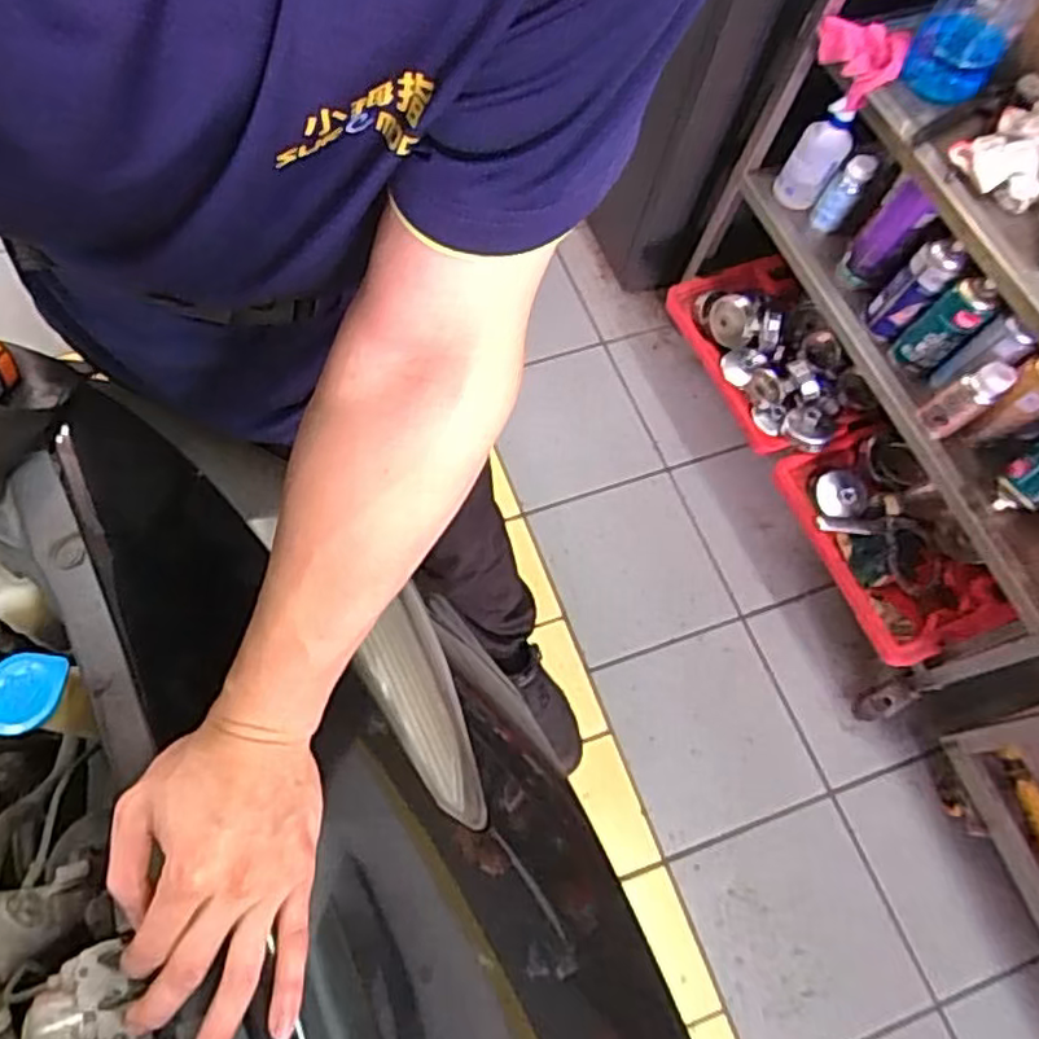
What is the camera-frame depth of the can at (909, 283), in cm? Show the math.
Opposite edges: (868, 330), (959, 243)
Real span across the view ~ 17.7 cm
Span in the image = sqrt((959 - 868)**2 + (330 - 243)**2) = 126 px
Focal length ~ 830 px
Depth = focal length * real span / span in the image = 830 * 17.7 / 126 = 116.6 cm
